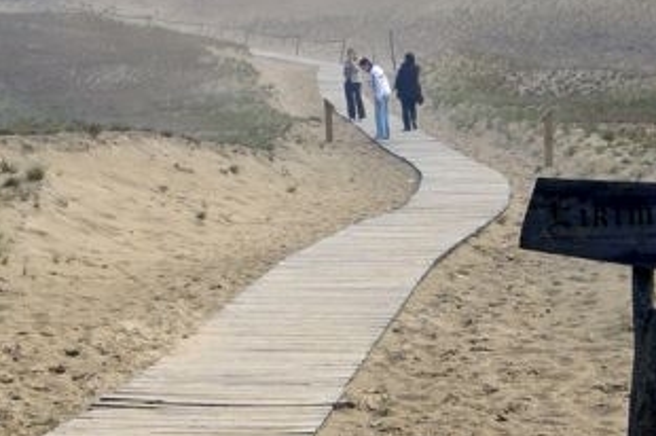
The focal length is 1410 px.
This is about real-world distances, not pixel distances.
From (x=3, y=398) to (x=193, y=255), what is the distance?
664 centimetres

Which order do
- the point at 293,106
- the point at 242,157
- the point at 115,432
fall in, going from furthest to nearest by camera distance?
the point at 293,106
the point at 242,157
the point at 115,432

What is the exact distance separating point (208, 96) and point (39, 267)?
2171 centimetres

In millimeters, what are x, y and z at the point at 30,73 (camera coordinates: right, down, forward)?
(-8114, -3946, 38218)

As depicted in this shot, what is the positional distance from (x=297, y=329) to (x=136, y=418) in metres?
2.79

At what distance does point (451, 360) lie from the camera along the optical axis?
10.8m

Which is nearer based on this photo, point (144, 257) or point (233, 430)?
point (233, 430)

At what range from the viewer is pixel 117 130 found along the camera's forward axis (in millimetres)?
21140

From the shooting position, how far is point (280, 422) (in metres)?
8.45

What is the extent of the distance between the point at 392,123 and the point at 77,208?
14973 mm

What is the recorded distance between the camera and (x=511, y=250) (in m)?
16.0

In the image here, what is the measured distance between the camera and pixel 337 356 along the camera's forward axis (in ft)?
33.6

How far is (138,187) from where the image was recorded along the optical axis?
1867cm

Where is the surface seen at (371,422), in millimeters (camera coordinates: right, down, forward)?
(263, 1245, 8774)

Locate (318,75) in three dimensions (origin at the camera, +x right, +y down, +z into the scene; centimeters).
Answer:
(-29, -429, 4238)

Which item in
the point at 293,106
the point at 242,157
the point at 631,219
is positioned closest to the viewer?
the point at 631,219

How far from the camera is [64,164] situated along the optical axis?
18.2 m

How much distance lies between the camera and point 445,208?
18480mm

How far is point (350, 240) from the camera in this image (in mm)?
15787

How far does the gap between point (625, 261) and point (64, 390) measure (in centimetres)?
456

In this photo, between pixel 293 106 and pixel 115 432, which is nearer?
pixel 115 432

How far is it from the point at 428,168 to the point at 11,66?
761 inches

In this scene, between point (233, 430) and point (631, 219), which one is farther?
point (233, 430)
